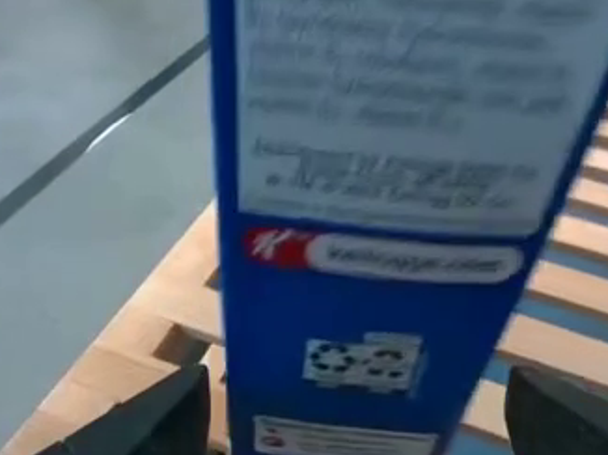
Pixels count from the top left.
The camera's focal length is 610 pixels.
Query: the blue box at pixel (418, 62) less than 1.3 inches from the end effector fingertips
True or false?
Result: False
